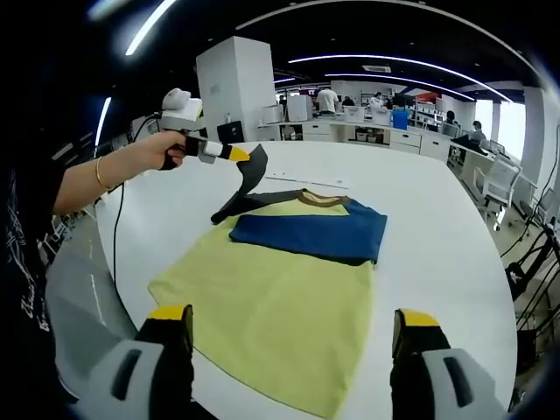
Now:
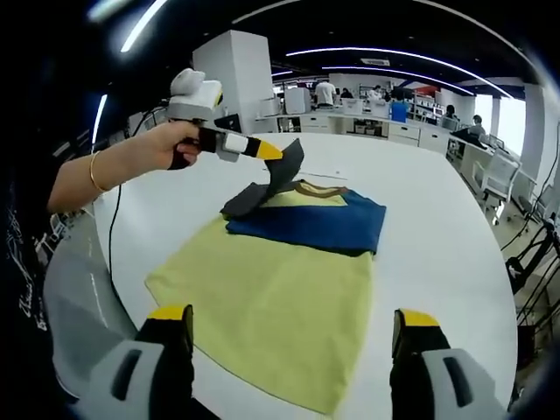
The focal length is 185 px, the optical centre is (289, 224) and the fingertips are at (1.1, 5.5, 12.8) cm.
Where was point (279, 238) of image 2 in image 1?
[281, 247]
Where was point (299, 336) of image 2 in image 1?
[301, 342]
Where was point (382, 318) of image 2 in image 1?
[382, 326]
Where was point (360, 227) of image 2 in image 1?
[361, 236]
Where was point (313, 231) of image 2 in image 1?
[315, 240]
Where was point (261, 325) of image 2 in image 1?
[263, 331]
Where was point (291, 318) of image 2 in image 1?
[293, 324]
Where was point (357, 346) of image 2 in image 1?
[357, 353]
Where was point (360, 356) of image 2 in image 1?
[361, 362]
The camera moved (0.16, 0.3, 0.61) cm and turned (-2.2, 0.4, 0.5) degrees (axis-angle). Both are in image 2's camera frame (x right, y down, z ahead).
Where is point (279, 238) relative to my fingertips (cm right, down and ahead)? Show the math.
Match in image 1: (281, 247)
Lens distortion: small
Corrected for the turn = (281, 247) rotated by (2.2, -0.4, -0.5) degrees = (280, 240)
Parallax in y = 240 - 238 = 2 px, too small to triangulate
Depth ≈ 32.4 cm
Right of the camera = (x - centre x) · depth / focal length = (279 - 289) · 32.4 / 185 = -1.8 cm
Down from the camera = (y - centre y) · depth / focal length = (238 - 224) · 32.4 / 185 = 2.5 cm
Offset = (right, down, depth) - fingertips = (-1.8, 2.5, 32.4) - (1.1, 5.5, 12.8) = (-2.9, -3.0, 19.6) cm
Is that point where the fingertips would close? no
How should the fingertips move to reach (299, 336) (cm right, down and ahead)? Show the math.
Match in image 1: (301, 342)
Lens distortion: too large to triangulate
Depth ≈ 19.0 cm
Right of the camera ≈ 1.2 cm
Down from the camera ≈ 13.3 cm
Offset = (right, down, depth) - fingertips = (1.2, 13.3, 19.0) - (1.1, 5.5, 12.8) = (0.1, 7.8, 6.2) cm
Is that point where the fingertips would close? no
